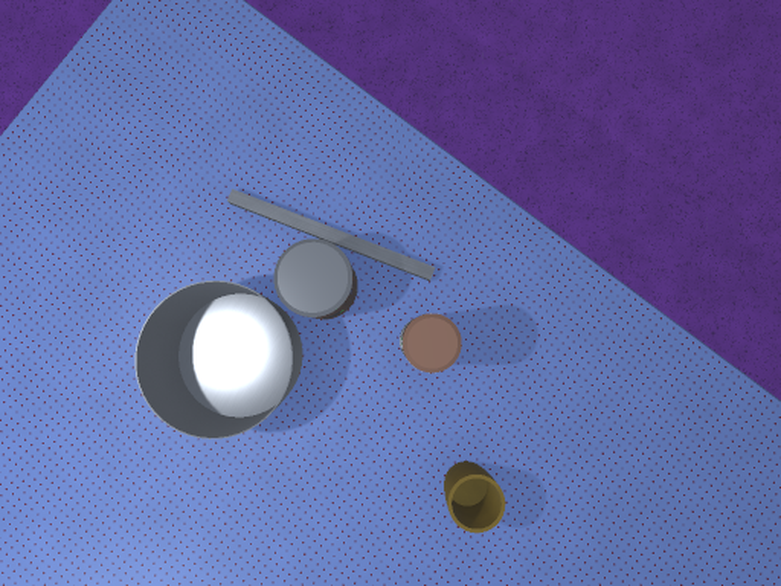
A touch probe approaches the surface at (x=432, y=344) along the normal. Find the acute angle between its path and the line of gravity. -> around 0°
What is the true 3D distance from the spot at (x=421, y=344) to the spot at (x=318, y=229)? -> around 200 mm
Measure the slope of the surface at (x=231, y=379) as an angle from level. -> around 0°
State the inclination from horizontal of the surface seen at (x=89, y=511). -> around 0°
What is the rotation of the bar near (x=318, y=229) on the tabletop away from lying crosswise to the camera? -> around 21°
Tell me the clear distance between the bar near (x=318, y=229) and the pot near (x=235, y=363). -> around 82 mm
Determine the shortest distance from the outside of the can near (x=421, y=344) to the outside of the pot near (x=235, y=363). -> around 102 mm
